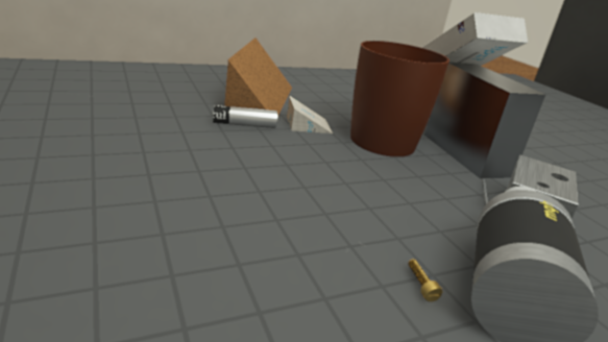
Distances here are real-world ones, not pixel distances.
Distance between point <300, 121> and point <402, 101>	10.9 cm
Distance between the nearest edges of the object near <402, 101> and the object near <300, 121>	1.9 cm
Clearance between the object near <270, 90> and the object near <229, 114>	0.9 cm
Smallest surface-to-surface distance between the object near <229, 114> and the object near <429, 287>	22.1 cm
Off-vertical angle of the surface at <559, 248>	79 deg
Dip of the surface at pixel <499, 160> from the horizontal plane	90 deg
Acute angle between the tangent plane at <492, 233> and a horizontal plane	58 deg
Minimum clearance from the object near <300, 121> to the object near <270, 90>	0.9 cm
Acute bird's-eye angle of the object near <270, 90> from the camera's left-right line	83 deg
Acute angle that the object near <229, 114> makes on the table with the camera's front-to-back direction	78 deg
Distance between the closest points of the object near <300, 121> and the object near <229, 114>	1.5 cm
